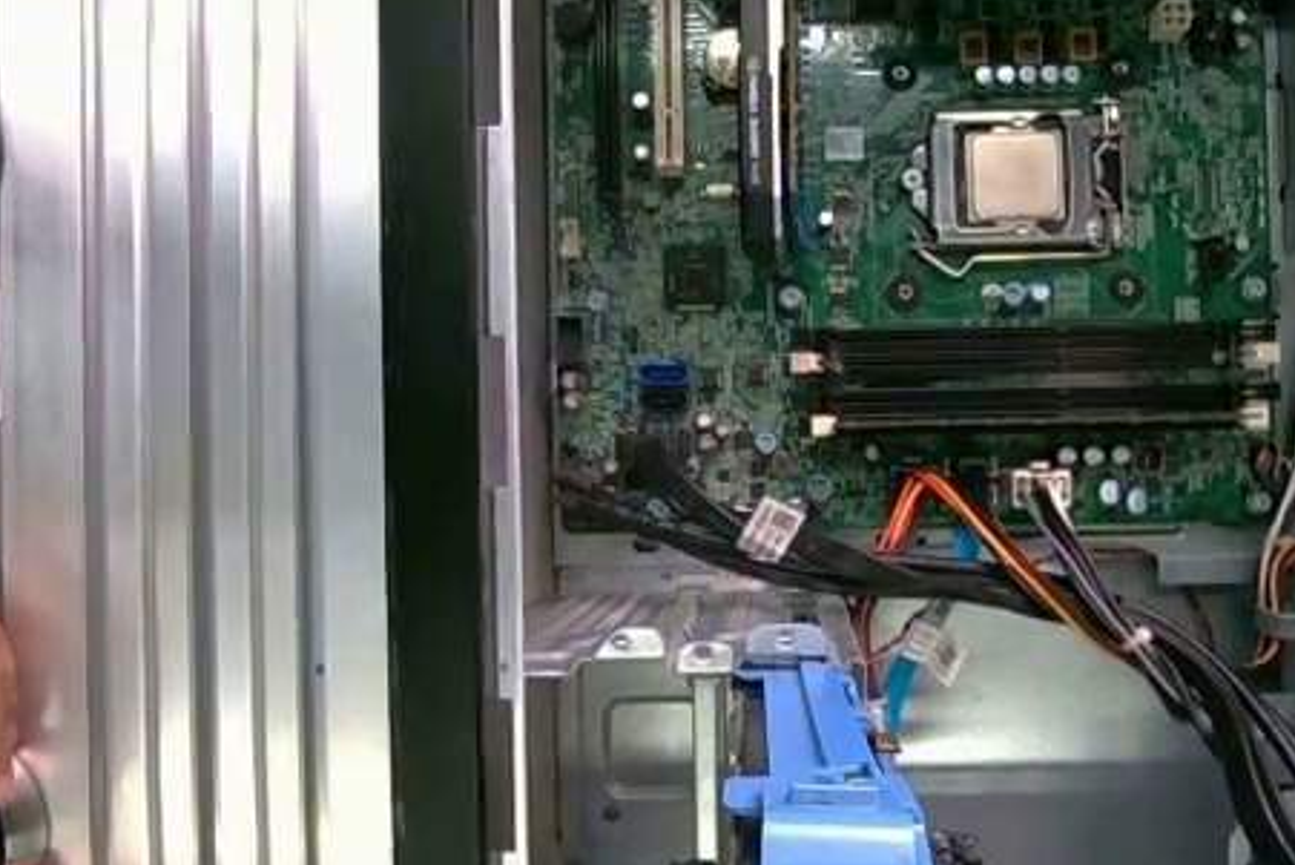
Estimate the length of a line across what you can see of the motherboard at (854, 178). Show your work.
Real size: about 24.4 cm
Edge pixels: (552, 178), (1267, 178)
Size in pixels = 1267 - 552 = 715 px
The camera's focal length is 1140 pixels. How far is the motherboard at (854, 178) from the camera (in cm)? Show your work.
Depth = focal length * real size / size in pixels = 1140 * 24.4 / 715 = 38.9 cm
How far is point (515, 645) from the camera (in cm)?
24.1
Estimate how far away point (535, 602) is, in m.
0.353
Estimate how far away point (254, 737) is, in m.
0.412
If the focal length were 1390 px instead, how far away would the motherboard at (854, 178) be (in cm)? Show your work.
Depth = focal length * real size / size in pixels = 1390 * 24.4 / 715 = 47.4 cm
